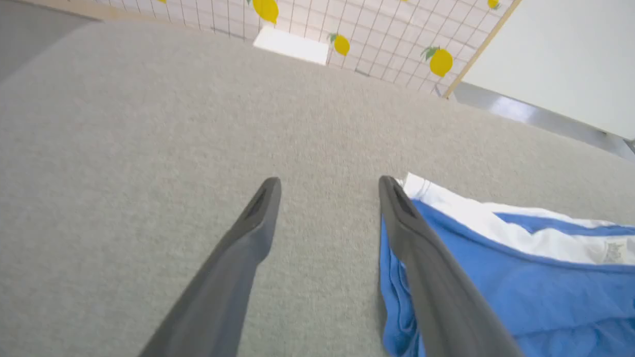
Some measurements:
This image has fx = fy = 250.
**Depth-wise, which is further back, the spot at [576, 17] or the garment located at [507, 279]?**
The spot at [576, 17]

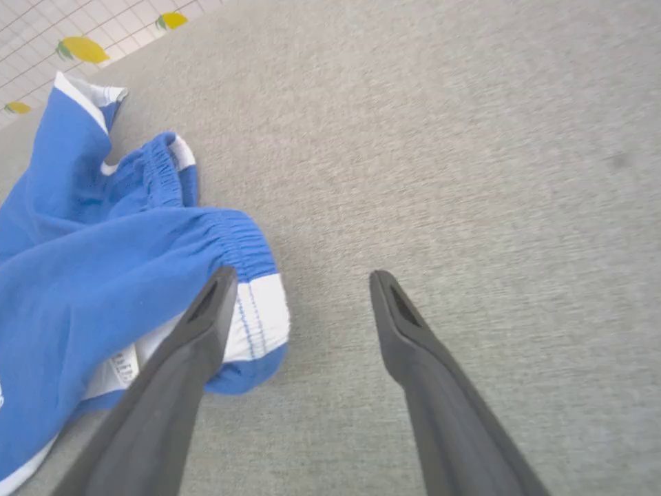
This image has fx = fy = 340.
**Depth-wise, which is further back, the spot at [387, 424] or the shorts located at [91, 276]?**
The shorts located at [91, 276]

